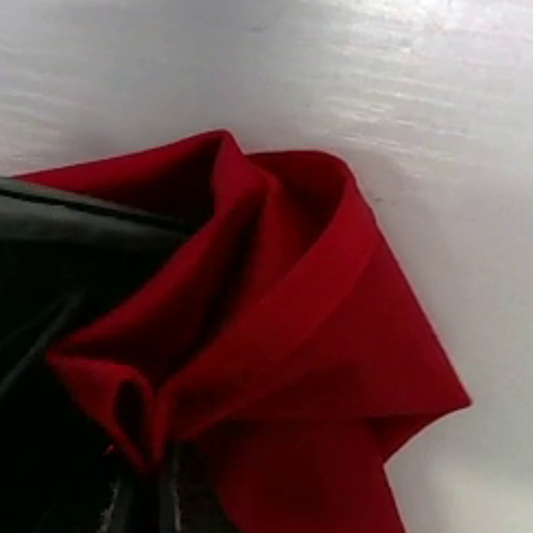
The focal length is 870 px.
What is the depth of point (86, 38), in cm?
16.0
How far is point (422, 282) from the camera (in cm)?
15.0
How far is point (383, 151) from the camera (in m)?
0.144
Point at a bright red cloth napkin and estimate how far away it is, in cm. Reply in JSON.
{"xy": [278, 348], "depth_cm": 13.1}
